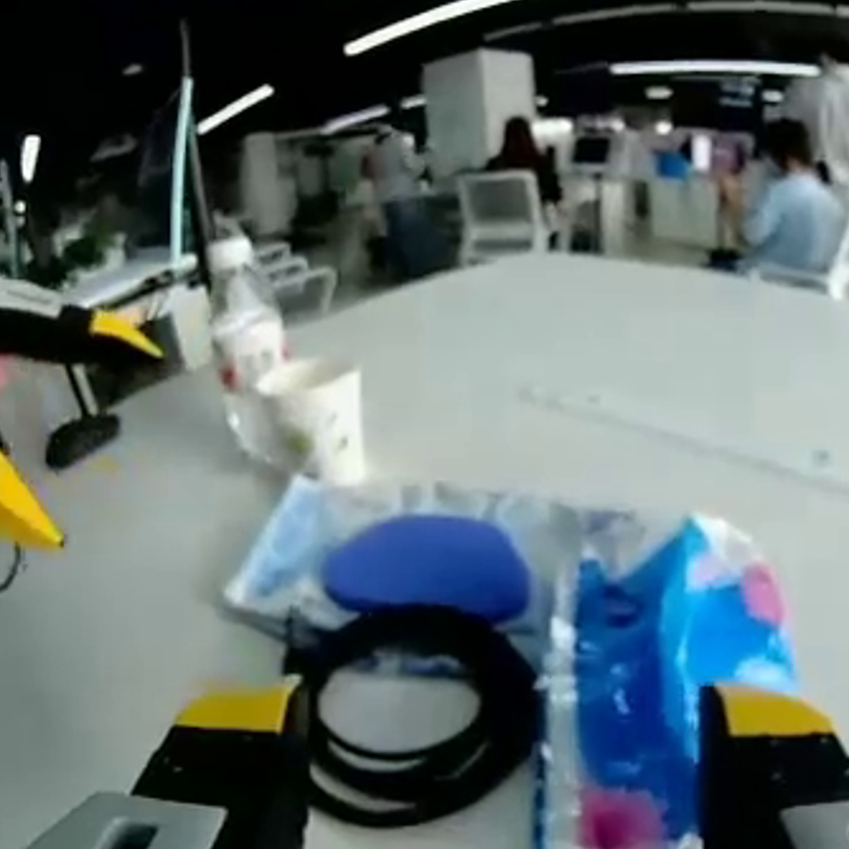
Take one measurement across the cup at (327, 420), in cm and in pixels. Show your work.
Real size: about 5.8 cm
Edges: (272, 424), (359, 418)
Size in pixels = sqrt((359 - 272)^2 + (424 - 418)^2) = 87 px
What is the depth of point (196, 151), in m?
0.632
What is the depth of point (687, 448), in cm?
37.6
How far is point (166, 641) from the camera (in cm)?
24.3
